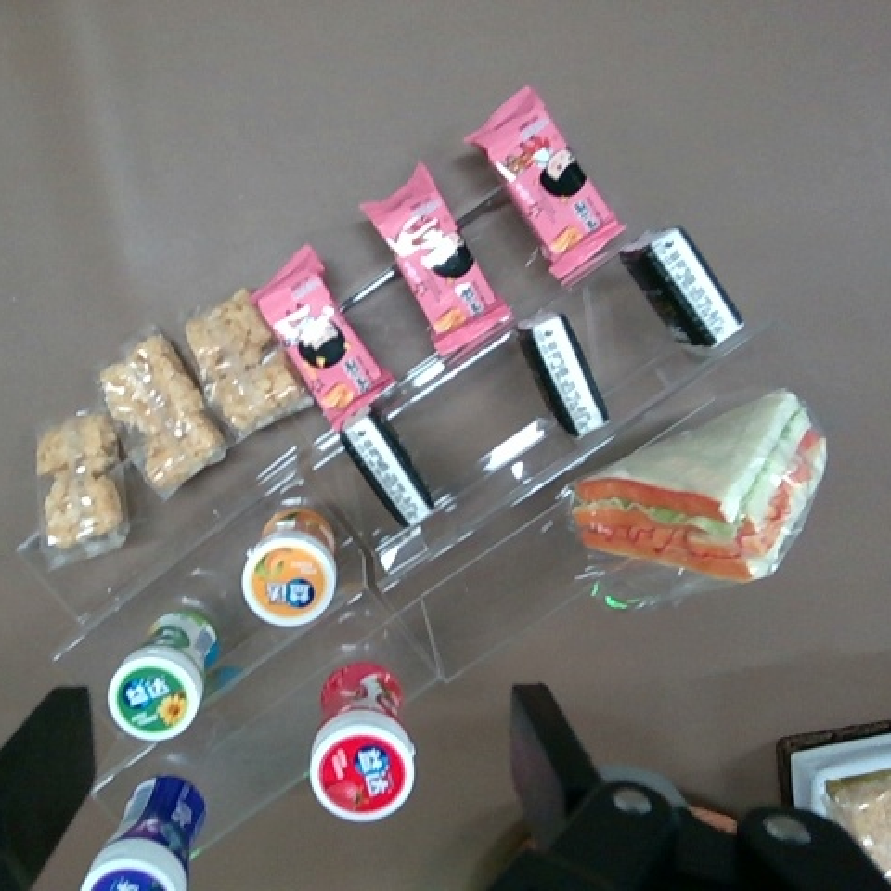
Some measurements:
Determine if the end effector, advanced 400 millimetres along its pointing direction, would still be short of the green gum at (158, 687). Return a boolean.
Answer:
false
Looking at the image, does the green gum at (158, 687) sit to the right of the end effector? Return a boolean.
Answer:
false
